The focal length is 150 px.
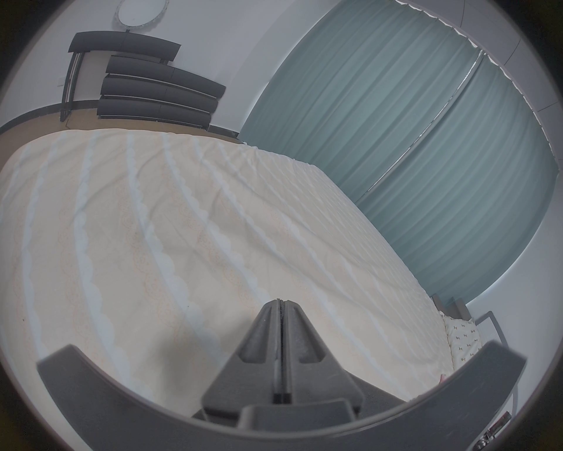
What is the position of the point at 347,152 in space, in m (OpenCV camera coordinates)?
(0.616, -0.679, 1.271)

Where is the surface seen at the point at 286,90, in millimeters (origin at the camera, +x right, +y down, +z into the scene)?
(69, -1547, 1395)

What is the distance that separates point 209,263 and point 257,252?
0.069 meters

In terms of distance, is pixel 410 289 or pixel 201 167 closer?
pixel 201 167

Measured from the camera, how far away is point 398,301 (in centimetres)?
40.6

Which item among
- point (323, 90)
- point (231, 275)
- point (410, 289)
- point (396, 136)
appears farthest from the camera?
point (323, 90)

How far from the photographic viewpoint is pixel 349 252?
1.345 ft

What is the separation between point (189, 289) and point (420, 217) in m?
1.582

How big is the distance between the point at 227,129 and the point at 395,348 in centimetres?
238.4

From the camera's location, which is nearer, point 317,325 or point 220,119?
point 317,325

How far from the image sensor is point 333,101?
47.04 inches

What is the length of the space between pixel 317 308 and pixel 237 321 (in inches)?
4.77

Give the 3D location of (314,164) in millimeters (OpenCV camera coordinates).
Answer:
(338, -622, 1470)

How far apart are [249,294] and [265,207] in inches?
7.09

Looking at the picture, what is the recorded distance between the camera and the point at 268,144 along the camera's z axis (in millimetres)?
1720

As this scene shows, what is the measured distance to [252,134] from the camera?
1.809 metres

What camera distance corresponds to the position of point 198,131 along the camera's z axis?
1407mm

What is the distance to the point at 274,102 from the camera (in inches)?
59.98

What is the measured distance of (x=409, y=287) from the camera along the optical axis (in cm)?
61.3

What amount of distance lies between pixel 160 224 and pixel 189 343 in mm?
135

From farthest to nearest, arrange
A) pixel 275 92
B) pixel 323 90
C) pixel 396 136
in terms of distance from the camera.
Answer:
1. pixel 275 92
2. pixel 323 90
3. pixel 396 136

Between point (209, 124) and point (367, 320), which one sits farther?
point (209, 124)

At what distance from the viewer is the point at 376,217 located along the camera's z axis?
48.85 inches
